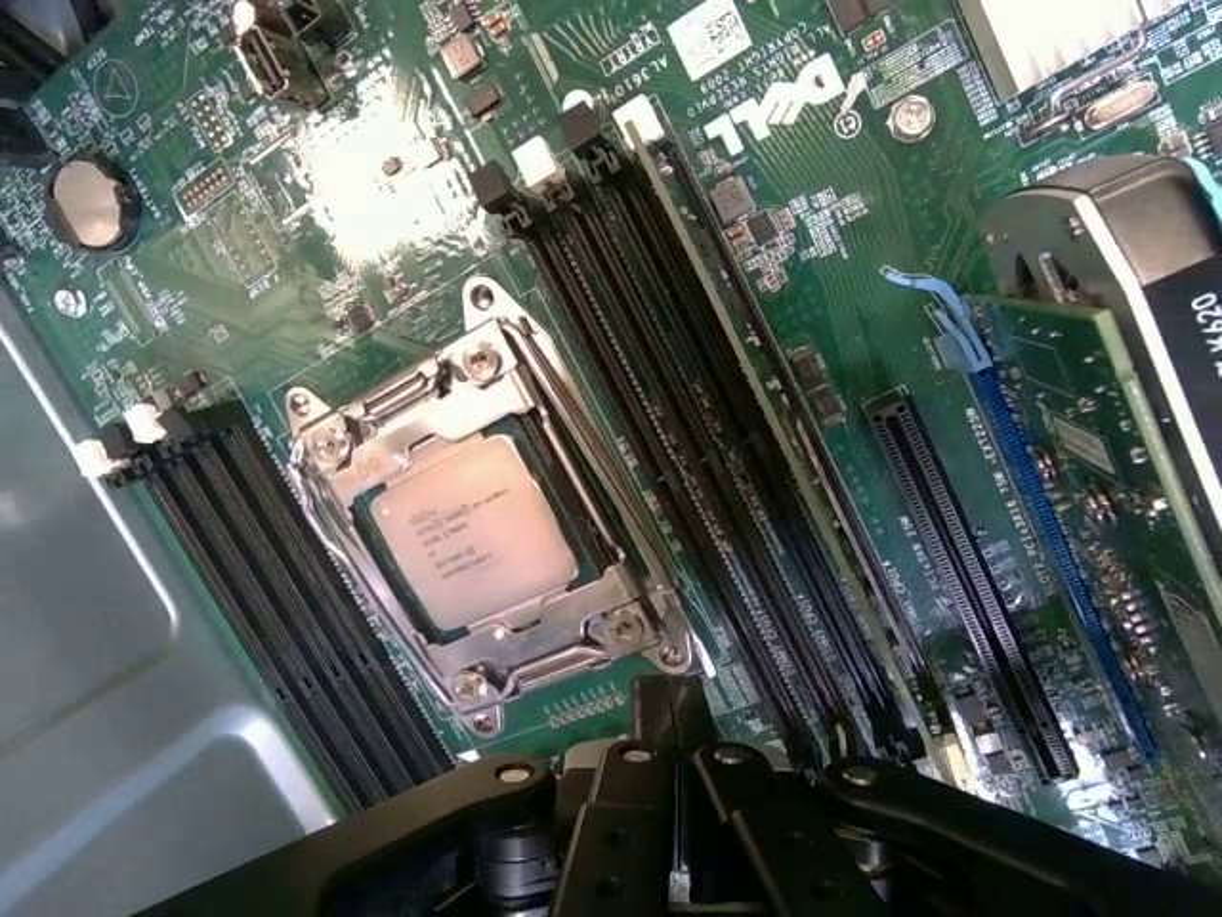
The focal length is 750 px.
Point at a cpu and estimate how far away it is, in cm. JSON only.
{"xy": [464, 530], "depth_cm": 17.7}
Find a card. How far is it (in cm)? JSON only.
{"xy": [1127, 289], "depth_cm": 8.0}
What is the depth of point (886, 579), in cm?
16.4
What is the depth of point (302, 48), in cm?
16.2
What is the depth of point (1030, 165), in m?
0.139
